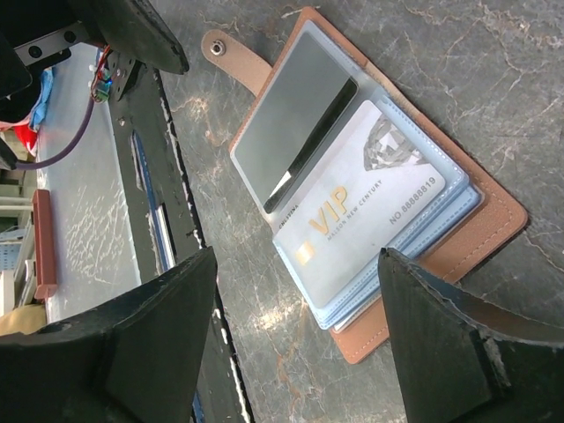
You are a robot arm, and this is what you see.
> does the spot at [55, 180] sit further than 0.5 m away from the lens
Yes
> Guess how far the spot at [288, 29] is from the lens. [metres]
Approximately 0.227 m
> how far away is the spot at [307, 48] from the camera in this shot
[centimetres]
Approximately 19.9 cm
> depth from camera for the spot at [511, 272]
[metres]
Approximately 0.129 m
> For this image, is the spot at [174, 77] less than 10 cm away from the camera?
No
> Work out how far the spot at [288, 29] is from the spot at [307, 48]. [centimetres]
Approximately 3.8 cm
